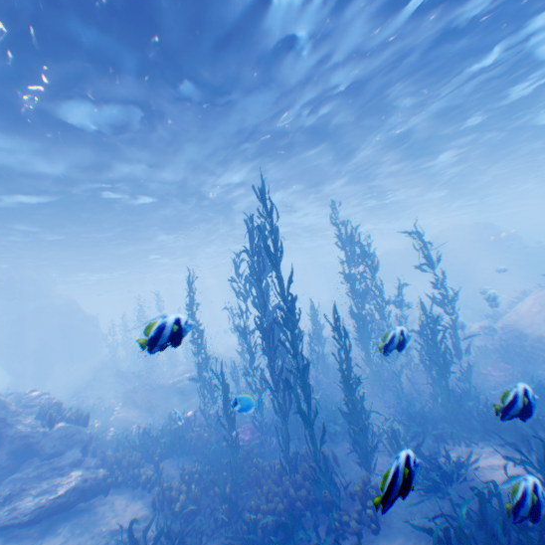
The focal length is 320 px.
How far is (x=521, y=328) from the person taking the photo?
1634 centimetres

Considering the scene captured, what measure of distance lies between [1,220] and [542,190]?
5533cm

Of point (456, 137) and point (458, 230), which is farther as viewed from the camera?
point (458, 230)

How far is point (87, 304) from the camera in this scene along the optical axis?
246 ft

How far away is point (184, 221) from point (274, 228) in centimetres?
1741

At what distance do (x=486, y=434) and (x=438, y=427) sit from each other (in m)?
1.30

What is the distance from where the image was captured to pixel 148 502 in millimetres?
9301

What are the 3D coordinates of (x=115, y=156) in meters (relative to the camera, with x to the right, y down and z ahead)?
(-6.68, -4.92, 13.24)

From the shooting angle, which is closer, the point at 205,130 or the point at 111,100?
the point at 111,100

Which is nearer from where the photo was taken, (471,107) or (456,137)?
(471,107)

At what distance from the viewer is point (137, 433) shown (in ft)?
51.1

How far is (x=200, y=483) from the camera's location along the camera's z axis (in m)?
9.68

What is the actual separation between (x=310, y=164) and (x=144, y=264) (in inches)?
1068

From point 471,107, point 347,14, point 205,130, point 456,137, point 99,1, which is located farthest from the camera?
point 456,137

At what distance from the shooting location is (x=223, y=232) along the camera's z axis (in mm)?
30152

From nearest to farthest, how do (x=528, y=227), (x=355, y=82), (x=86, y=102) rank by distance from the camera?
(x=86, y=102) < (x=355, y=82) < (x=528, y=227)

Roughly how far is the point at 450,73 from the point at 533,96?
6.72 metres

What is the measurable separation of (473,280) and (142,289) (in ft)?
191

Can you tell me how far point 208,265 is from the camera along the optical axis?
161 ft

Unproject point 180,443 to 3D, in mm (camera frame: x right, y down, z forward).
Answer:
(-3453, 6351, 11685)

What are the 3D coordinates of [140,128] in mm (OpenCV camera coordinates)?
(-4966, -5388, 11729)

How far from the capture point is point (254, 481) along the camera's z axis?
943cm

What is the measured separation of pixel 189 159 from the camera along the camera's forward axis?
14.8 metres
